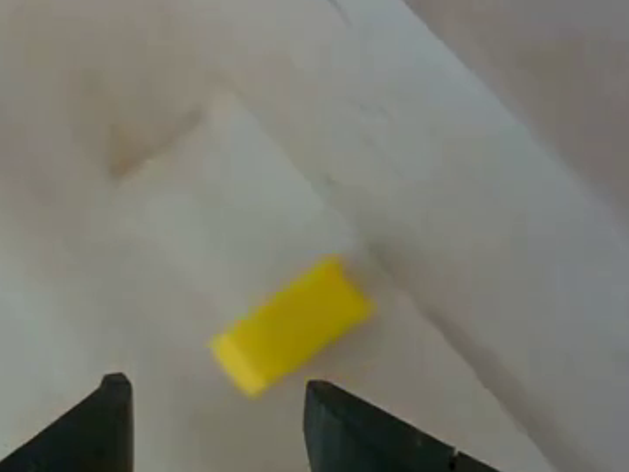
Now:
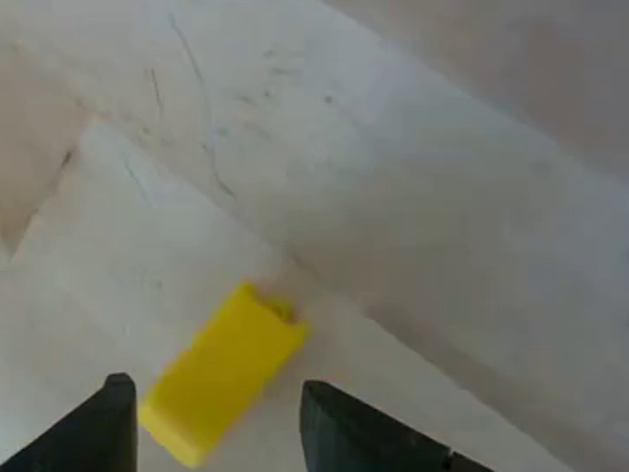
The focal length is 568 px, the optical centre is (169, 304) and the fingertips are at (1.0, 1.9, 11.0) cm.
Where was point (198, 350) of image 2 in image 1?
[273, 307]
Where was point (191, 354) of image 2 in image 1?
[267, 308]
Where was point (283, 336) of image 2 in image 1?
[352, 306]
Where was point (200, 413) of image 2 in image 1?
[267, 353]
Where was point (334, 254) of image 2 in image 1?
[404, 251]
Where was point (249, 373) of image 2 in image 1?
[316, 330]
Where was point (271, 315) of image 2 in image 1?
[346, 288]
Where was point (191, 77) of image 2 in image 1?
[323, 79]
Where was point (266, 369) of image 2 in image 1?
[332, 330]
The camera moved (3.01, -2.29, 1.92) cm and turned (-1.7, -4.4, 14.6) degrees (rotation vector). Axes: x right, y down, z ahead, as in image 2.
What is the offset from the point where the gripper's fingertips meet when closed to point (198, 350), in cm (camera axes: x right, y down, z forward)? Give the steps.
Same point in image 1: (273, 307)
Lens distortion: small
With the camera's turn undone = (273, 307) rotated by (1.7, 4.4, -14.6) degrees = (314, 258)
Parallax in x = 314 − 198 = 116 px
Pixels from centre = 314 − 169 = 145 px
Depth = (focal length × move right − pixels from centre × move ahead) / parallax = (568 × 3.01 − 145 × 1.92) / 116 = (1709.68 − 278.4) / 116 = 1431.28 / 116 = 12.3 cm
Right of the camera = (x − centre x) × depth / focal length = (198 − 169) × 12.3 / 568 = 0.6 cm
Down from the camera = (y − centre y) × depth / focal length = (350 − 304) × 12.3 / 568 = 1.0 cm
Offset = (right, down, depth) − fingertips = (0.6, 1.0, 12.3) − (1.0, 1.9, 11.0) = (-0.4, -0.9, 1.3) cm
Would closing now pinch that exact spot? no
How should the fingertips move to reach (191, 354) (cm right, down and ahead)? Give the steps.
Same point in image 1: (267, 308)
Lens distortion: small
With the camera's turn undone = (267, 308) rotated by (1.7, 4.4, -14.6) degrees = (308, 260)
Parallax in x = 308 − 191 = 117 px
Pixels from centre = 308 − 169 = 139 px
Depth = (focal length × move right − pixels from centre × move ahead) / parallax = (568 × 3.01 − 139 × 1.92) / 117 = (1709.68 − 266.88) / 117 = 1442.8 / 117 = 12.3 cm
Right of the camera = (x − centre x) × depth / focal length = (191 − 169) × 12.3 / 568 = 0.5 cm
Down from the camera = (y − centre y) × depth / focal length = (354 − 304) × 12.3 / 568 = 1.1 cm
Offset = (right, down, depth) − fingertips = (0.5, 1.1, 12.3) − (1.0, 1.9, 11.0) = (-0.5, -0.8, 1.3) cm
Would closing now pinch that exact spot? no
